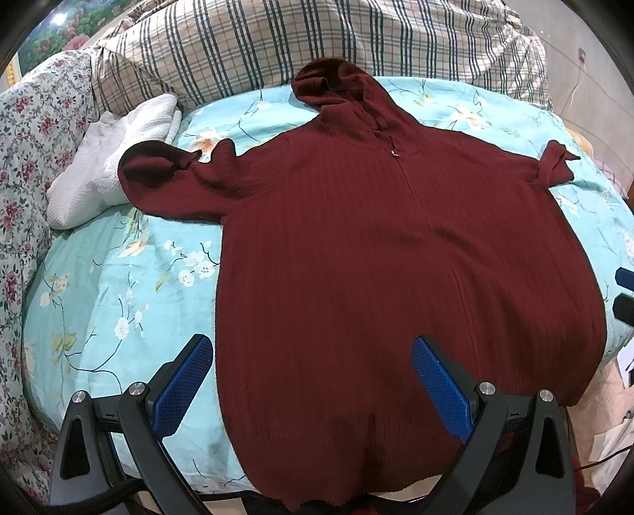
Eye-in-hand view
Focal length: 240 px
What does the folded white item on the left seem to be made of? It seems to be made of soft, towel-like fabric.
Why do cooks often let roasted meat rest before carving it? Resting helps the meat hold on to more of its juices when it is cut.
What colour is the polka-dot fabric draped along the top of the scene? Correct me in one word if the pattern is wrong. Plaid
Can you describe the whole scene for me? A dark red zip-up garment is spread out on a light blue floral sheet, with a folded white cloth beside one sleeve. Plaid and flowered fabrics surround it at the back and left. Two black gripper jaws with blue pads reach in from the bottom.
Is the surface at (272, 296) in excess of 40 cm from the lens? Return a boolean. False
